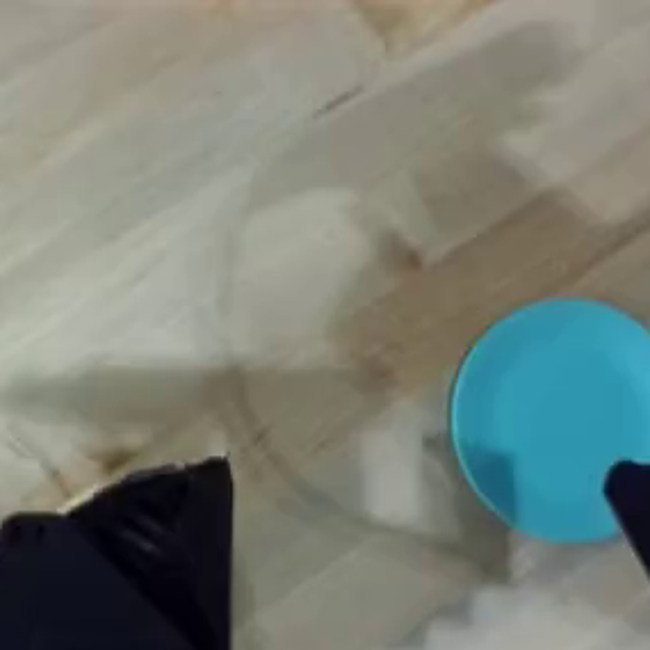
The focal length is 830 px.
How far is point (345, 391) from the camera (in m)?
0.39
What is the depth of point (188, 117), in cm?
39.6
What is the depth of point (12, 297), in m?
0.38
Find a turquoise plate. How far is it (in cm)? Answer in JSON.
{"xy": [566, 388], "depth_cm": 39.5}
